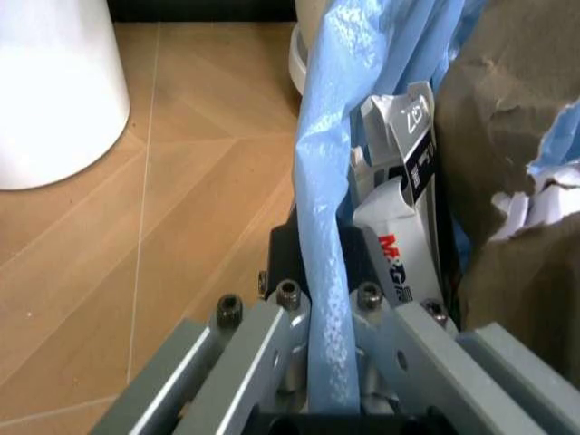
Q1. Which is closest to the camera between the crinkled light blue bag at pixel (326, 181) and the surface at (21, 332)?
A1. crinkled light blue bag at pixel (326, 181)

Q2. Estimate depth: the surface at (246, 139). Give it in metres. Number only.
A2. 0.708

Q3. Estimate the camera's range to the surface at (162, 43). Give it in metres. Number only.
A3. 0.865

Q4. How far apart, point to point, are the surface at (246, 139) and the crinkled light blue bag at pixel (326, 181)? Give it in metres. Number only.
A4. 0.642

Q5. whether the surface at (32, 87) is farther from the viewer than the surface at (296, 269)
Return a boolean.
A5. true

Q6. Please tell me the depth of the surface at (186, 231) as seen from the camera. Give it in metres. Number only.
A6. 0.565

